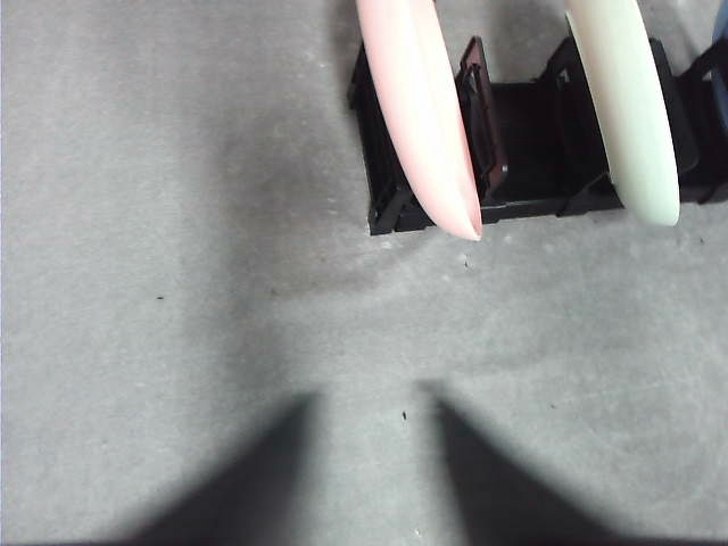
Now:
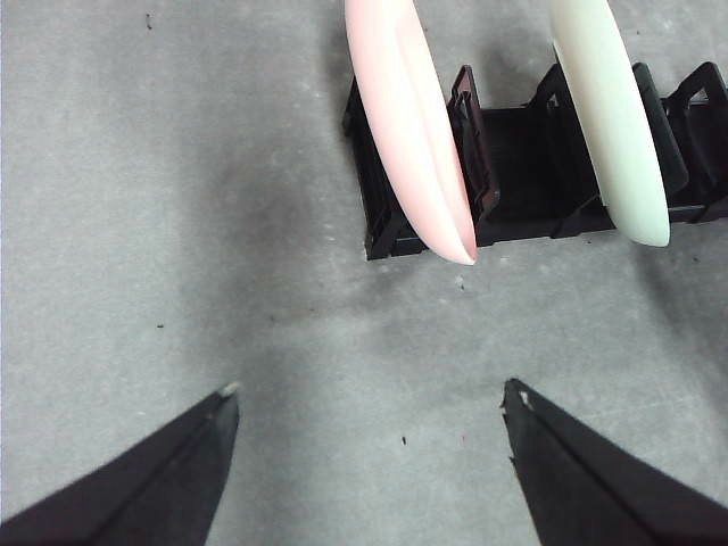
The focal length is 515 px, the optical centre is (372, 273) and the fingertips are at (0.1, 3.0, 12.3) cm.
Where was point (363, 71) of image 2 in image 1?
[373, 44]
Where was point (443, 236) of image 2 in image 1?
[448, 212]
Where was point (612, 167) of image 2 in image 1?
[623, 146]
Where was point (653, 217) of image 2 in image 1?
[663, 198]
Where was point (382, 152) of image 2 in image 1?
[390, 127]
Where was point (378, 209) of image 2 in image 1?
[382, 183]
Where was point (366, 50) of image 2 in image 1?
[377, 23]
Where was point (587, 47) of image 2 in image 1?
[603, 18]
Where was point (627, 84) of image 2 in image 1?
[644, 60]
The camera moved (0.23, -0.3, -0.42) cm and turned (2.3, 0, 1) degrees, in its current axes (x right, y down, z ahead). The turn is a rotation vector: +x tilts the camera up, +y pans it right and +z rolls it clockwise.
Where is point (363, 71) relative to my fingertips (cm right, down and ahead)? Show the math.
In image 1: (373, 44)
Lens distortion: small
Corrected for the turn = (373, 44) rotated by (-2.3, 0, -1) degrees = (369, 68)
Parallax in x = 369 - 363 = 6 px, too small to triangulate
Depth: about 25.1 cm
Right of the camera = (x - centre x) * depth / focal length = (363 - 372) * 25.1 / 515 = -0.4 cm
Down from the camera = (y - centre y) * depth / focal length = (71 - 273) * 25.1 / 515 = -9.8 cm
Offset = (right, down, depth) - fingertips = (-0.4, -9.8, 25.1) - (0.1, 3.0, 12.3) = (-0.5, -12.8, 12.8) cm
If I closed now, would that point be between the fingertips? no
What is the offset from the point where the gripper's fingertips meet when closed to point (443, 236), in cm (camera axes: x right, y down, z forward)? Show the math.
In image 1: (448, 212)
Lens distortion: small
Corrected for the turn = (448, 212) rotated by (-2.3, 0, -1) degrees = (447, 232)
Parallax in x = 447 - 443 = 4 px, too small to triangulate
Depth: about 27.8 cm
Right of the camera = (x - centre x) * depth / focal length = (443 - 372) * 27.8 / 515 = 3.8 cm
Down from the camera = (y - centre y) * depth / focal length = (236 - 273) * 27.8 / 515 = -2.0 cm
Offset = (right, down, depth) - fingertips = (3.8, -2.0, 27.8) - (0.1, 3.0, 12.3) = (3.7, -5.0, 15.5) cm
If I closed now, would that point be between the fingertips? no
